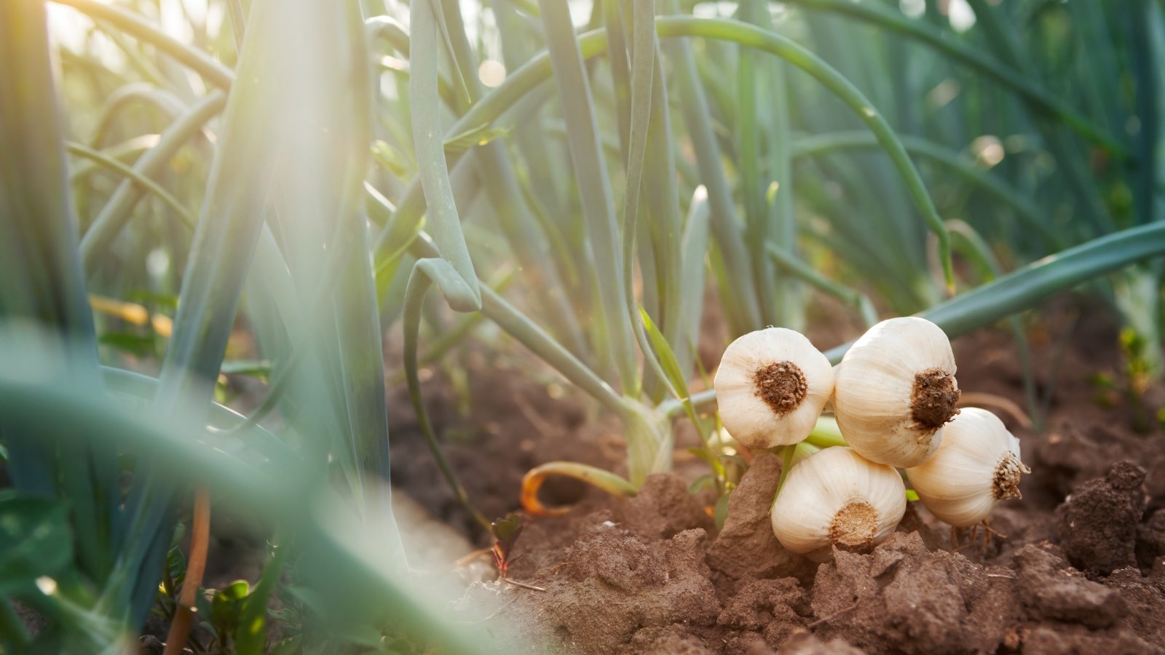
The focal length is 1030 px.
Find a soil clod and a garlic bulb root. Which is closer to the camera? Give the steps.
Soil clod: at (1104, 520), depth ≈ 36.5 cm
Garlic bulb root: at (897, 391), depth ≈ 32.1 cm
Comparison: 32.1 < 36.5
Closer: garlic bulb root
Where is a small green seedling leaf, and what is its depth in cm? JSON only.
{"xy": [665, 356], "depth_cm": 36.1}
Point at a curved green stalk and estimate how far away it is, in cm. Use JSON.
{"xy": [838, 91], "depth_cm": 39.2}
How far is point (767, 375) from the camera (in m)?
0.332
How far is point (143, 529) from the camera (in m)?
0.274
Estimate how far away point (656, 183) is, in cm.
38.8
